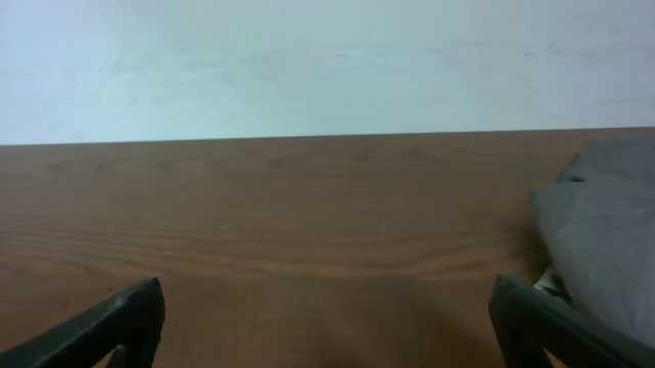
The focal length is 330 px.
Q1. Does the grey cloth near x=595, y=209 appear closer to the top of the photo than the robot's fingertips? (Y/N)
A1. Y

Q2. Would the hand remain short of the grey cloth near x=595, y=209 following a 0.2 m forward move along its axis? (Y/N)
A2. N

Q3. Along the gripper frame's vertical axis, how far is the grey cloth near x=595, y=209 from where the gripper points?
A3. down 0.041 m

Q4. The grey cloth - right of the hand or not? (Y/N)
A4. Y

